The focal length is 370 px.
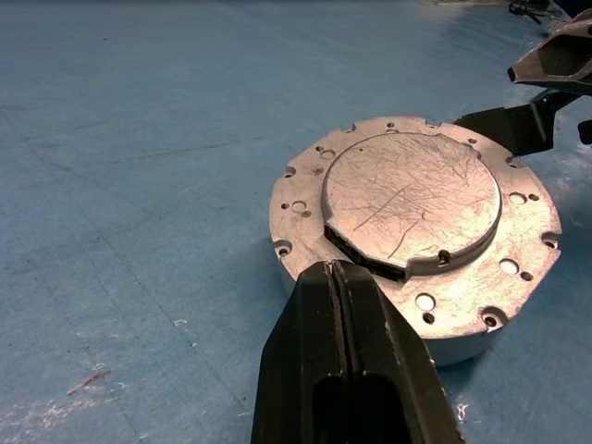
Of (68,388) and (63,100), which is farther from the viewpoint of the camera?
(63,100)

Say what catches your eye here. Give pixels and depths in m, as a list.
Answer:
- lid (411, 198): 0.114 m

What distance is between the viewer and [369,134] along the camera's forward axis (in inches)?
5.62

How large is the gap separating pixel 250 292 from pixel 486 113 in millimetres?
142

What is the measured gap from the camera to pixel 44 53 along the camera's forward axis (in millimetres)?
253

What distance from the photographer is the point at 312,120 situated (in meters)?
0.23

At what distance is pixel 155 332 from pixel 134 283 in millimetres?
21

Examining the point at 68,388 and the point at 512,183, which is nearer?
the point at 68,388

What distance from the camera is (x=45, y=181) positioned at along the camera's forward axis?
6.11 inches

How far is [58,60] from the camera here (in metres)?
0.25

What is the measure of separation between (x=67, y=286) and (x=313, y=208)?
3.38 inches

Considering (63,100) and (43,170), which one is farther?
(63,100)

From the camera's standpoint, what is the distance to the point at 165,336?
0.11 metres

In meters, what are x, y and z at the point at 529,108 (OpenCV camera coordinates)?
(0.114, -0.057, 0.176)

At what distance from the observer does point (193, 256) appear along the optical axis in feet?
0.45

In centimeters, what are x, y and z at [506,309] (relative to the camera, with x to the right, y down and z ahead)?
(5.6, 2.3, 9.7)

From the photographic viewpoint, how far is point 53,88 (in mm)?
216

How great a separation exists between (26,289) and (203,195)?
0.07 m
